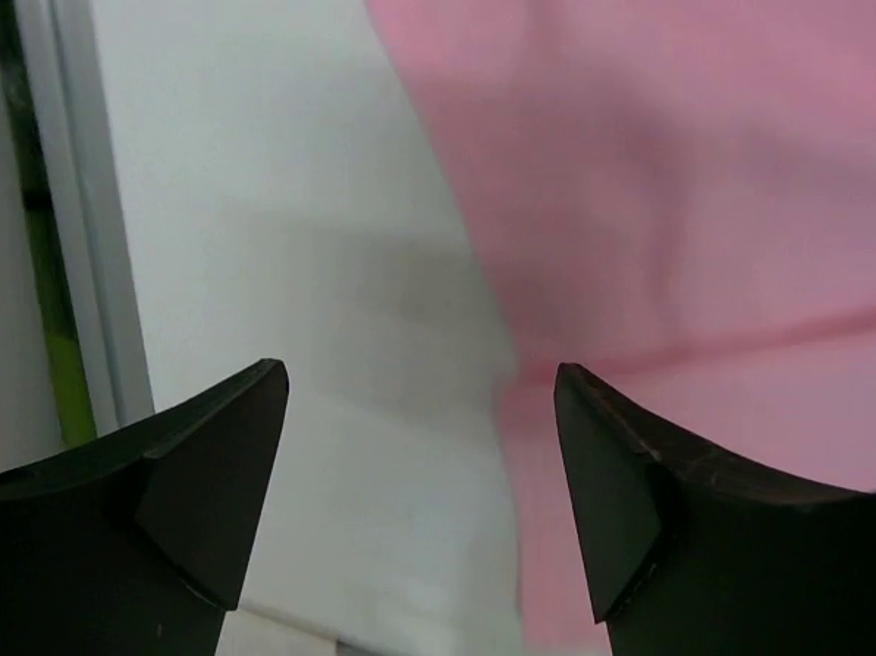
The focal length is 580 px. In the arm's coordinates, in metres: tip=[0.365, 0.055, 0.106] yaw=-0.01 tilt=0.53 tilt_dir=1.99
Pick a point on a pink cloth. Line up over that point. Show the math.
Pink cloth: pixel (675, 135)
Where the gripper would land: (481, 261)
Error right in the picture ≈ 0.066 m
Error up in the picture ≈ 0.052 m
Picture right, in the arm's axes = (cos(yaw), sin(yaw)) = (cos(-0.01), sin(-0.01)) = (1.000, -0.010)
Picture up, in the arm's axes = (-sin(yaw), cos(yaw)) = (0.010, 1.000)
Move = error right × picture right + error up × picture up = 0.066 × (1.000, -0.010) + 0.052 × (0.010, 1.000) = (0.067, 0.051) m
Target = tip + move = (0.365, 0.055) + (0.067, 0.051) = (0.432, 0.106) m
Distance to move = √(0.067² + 0.051²) = 0.084 m
Lined up before the move (within 0.02 m)? 0.084 ≥ 0.02, so no
